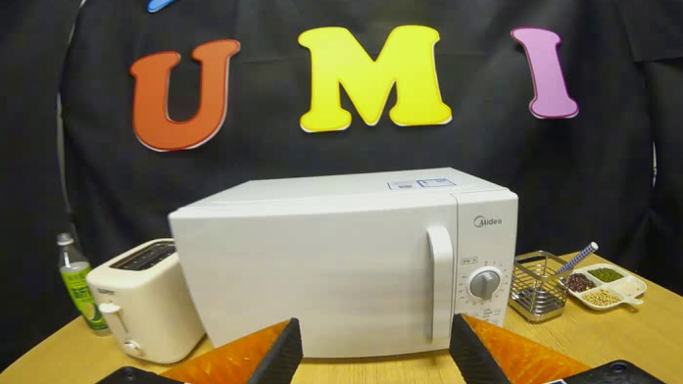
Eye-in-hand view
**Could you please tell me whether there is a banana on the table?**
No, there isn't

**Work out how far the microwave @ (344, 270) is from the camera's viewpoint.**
12.5 in.

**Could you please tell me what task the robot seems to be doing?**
Possibly approaching the microwave to operate it

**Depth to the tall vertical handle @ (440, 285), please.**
11.9 in.

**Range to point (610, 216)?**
25.8 in.

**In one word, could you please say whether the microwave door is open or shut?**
Shut

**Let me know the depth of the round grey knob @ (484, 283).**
12.1 in.

